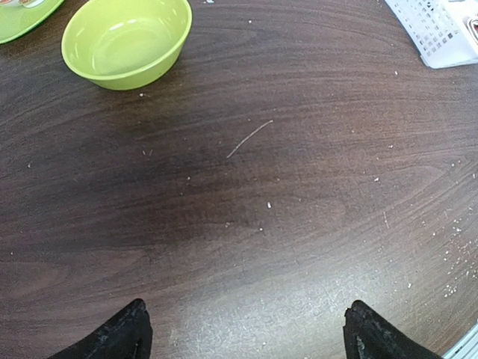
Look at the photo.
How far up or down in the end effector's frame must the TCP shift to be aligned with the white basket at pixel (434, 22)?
19.7 cm up
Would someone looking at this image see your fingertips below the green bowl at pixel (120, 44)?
yes
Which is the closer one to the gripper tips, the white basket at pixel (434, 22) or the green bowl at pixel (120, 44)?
the green bowl
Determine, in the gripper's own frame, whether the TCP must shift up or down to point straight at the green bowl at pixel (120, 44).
up
